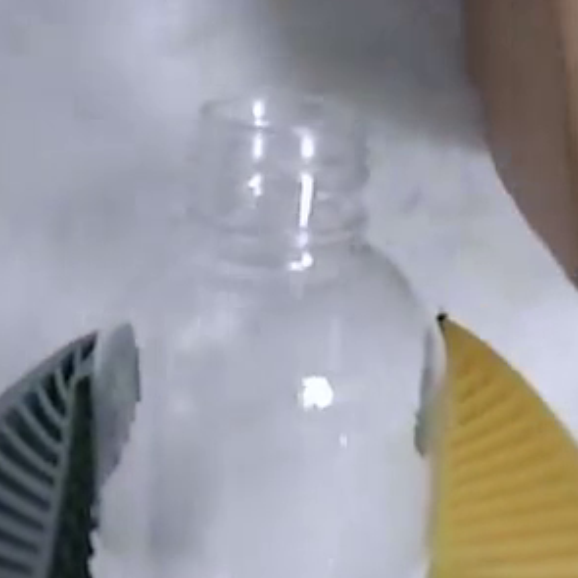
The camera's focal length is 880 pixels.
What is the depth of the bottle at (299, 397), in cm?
10.4
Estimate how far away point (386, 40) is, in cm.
14.1
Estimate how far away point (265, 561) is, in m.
0.096
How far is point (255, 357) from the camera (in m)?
0.101
